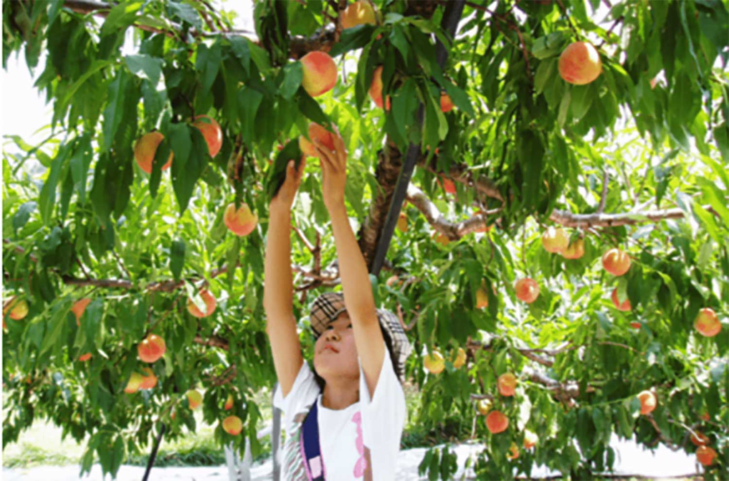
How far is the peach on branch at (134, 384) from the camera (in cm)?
319.5
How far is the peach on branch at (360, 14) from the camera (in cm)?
140.8
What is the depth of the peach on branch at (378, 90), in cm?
131.2
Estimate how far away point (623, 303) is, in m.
2.97
